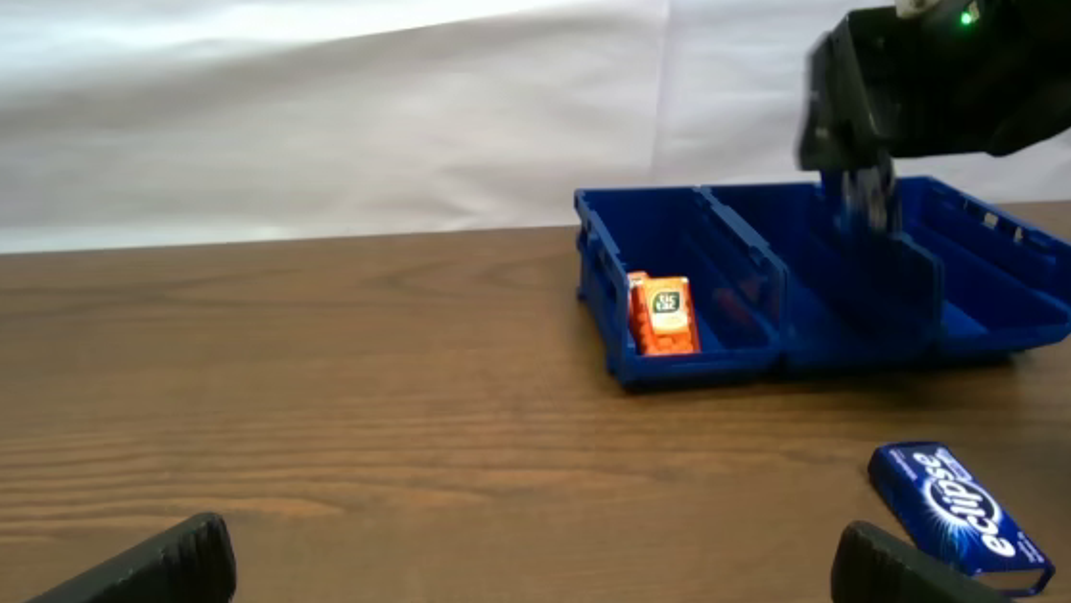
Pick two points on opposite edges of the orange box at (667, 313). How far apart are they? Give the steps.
Physical size: about 4.1 cm
Edge pixels: (630, 313), (693, 313)
Apparent size = 693 - 630 = 63 px
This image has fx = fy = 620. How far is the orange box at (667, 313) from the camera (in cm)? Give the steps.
Depth = focal length * physical size / apparent size = 620 * 4.1 / 63 = 40.3 cm
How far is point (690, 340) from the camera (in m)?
0.396
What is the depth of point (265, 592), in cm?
27.8
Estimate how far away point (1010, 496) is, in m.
0.322
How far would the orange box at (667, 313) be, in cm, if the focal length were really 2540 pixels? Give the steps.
Depth = focal length * physical size / apparent size = 2540 * 4.1 / 63 = 165.3 cm
